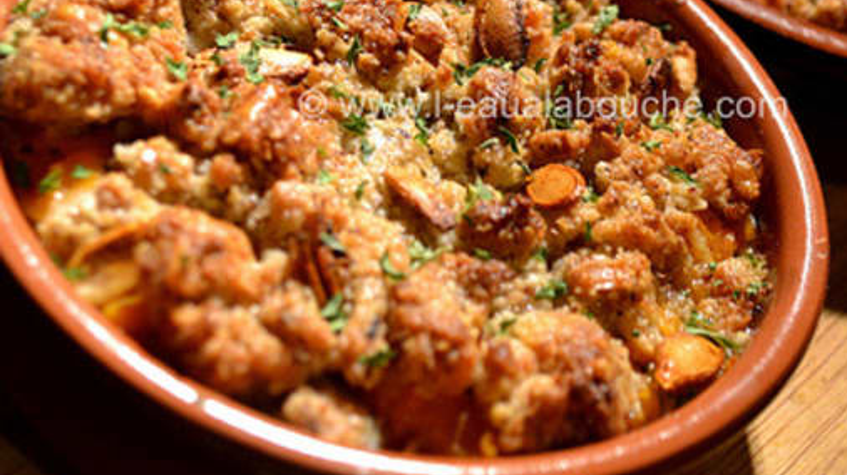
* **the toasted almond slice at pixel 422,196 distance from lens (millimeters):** 271
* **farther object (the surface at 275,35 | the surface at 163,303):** surface at 275,35
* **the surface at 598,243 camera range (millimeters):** 282
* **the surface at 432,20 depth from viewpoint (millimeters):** 297
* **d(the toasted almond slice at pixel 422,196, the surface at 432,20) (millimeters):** 41
